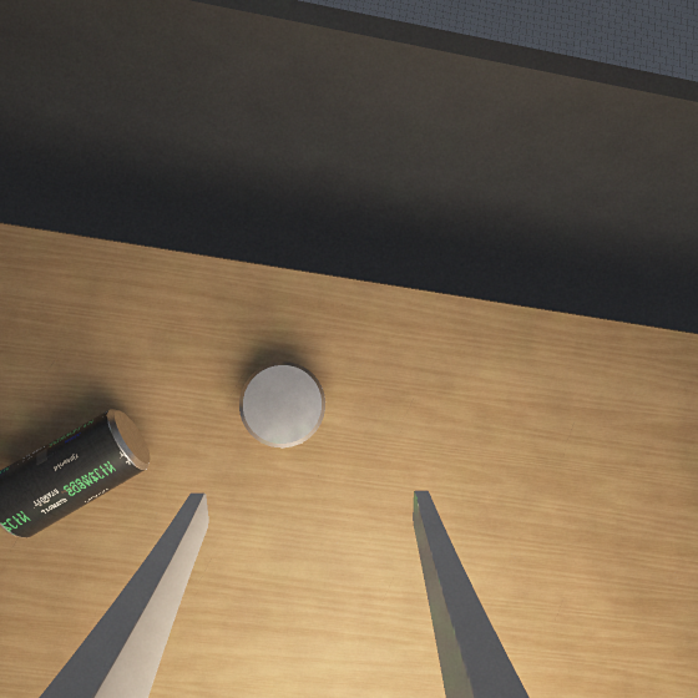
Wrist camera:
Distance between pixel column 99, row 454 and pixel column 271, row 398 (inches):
6.2
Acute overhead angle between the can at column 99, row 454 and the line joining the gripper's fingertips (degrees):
31
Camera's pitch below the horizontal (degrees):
80
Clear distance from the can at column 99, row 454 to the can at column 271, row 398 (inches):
3.7
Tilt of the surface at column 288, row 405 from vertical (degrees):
90
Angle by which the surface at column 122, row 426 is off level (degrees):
89
